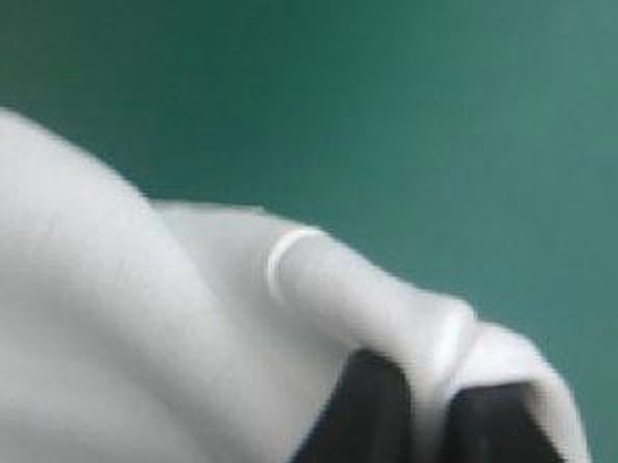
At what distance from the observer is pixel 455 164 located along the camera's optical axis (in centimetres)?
54.2

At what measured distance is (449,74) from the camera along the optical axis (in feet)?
1.853

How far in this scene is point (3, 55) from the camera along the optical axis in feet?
1.862

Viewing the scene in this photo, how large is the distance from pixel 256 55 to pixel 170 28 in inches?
1.97

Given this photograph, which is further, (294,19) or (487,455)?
(294,19)

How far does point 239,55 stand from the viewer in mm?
568

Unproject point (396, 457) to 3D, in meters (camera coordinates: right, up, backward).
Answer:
(0.008, -0.020, -0.095)

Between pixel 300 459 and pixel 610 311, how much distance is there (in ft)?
1.456

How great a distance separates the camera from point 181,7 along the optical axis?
580mm

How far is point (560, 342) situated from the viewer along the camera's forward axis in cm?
50.5

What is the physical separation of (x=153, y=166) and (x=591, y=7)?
0.265m

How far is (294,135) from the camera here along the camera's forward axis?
0.550 meters

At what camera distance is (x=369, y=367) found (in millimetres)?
113

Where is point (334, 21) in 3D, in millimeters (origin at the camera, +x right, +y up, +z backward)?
(14, 118, -578)

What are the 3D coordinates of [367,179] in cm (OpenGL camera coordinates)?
(3.1, 2.7, -54.0)

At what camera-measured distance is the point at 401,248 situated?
525mm

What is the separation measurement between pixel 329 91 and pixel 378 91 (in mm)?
26

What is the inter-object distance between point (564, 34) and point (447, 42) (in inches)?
2.70

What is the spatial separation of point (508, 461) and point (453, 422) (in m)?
0.010
